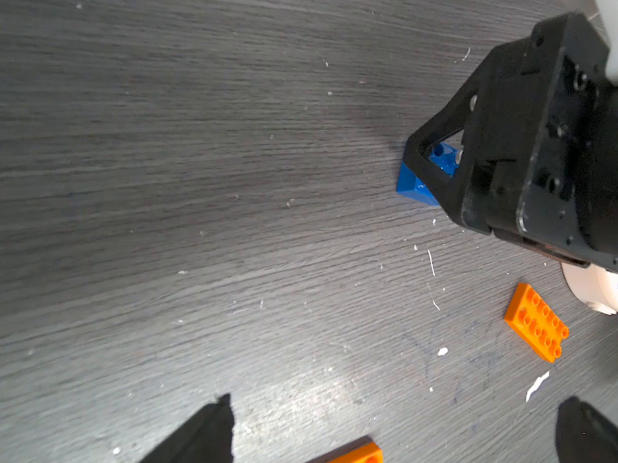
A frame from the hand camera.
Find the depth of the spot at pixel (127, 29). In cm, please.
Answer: 16
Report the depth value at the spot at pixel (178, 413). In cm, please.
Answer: 17
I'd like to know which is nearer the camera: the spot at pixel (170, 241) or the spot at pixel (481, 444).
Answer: spot at pixel (170, 241)
